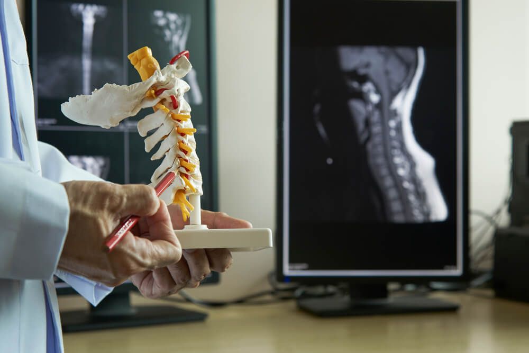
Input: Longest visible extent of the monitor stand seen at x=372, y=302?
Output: roughly 9.8 inches
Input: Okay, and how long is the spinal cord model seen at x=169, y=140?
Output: roughly 9.0 inches
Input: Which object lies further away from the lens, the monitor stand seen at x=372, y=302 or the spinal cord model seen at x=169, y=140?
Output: the monitor stand
